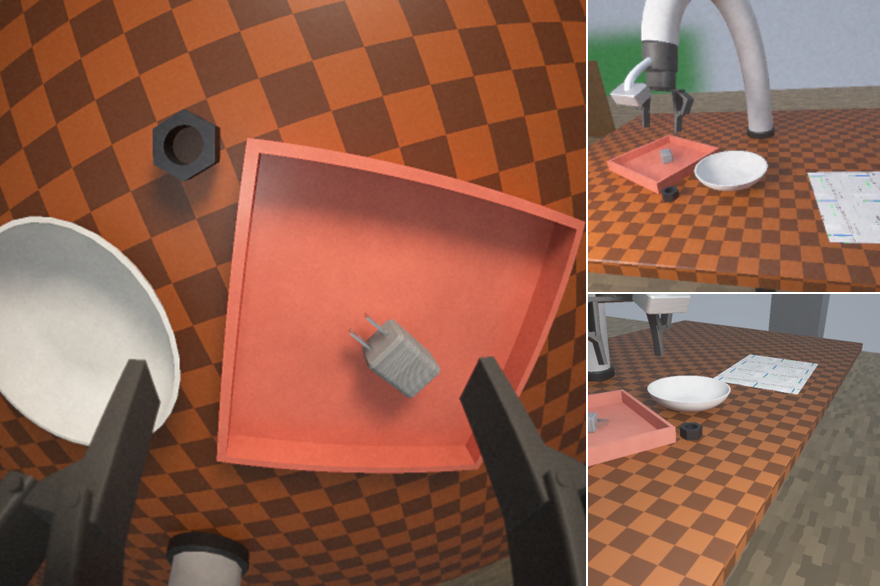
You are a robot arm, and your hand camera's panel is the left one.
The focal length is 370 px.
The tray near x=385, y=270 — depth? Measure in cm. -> 20.8
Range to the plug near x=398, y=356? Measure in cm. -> 19.9
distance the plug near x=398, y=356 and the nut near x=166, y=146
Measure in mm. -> 169
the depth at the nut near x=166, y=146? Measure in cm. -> 17.0
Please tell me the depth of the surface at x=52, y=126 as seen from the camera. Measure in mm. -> 170
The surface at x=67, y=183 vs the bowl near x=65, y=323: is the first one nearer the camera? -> Yes
